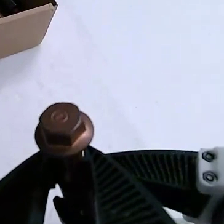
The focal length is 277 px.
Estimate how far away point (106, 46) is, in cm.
37.8
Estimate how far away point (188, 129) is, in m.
0.371
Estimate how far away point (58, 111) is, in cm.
10.3
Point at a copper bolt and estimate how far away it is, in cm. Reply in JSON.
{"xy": [64, 127], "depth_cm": 10.1}
